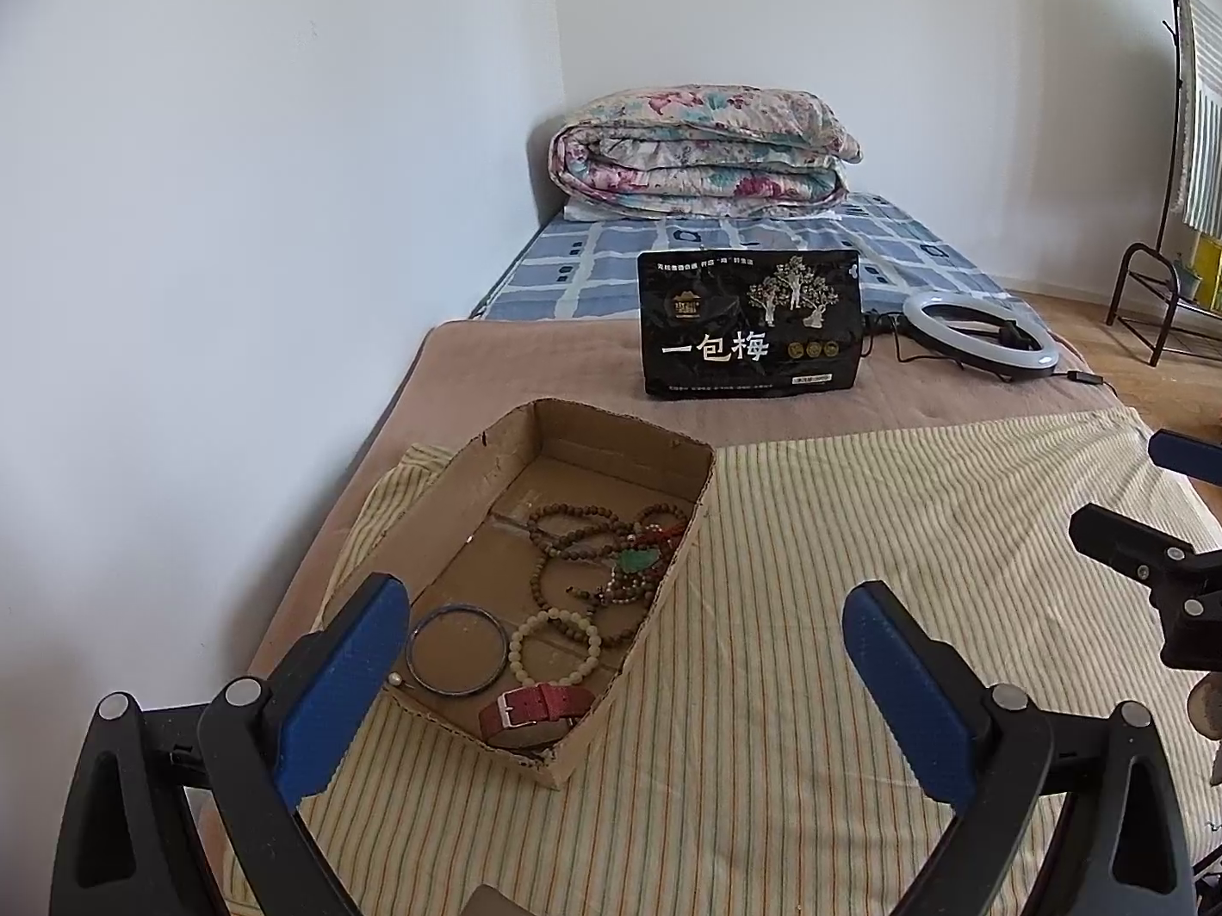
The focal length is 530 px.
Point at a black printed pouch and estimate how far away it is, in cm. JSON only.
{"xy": [750, 324], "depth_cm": 52.5}
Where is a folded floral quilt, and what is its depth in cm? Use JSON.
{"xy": [700, 156], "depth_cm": 110.7}
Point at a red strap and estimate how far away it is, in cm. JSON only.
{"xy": [532, 704], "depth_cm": 23.5}
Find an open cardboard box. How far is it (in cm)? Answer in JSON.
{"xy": [670, 578], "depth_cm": 30.0}
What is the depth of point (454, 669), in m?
0.306
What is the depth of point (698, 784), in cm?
24.8
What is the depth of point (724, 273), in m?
0.508
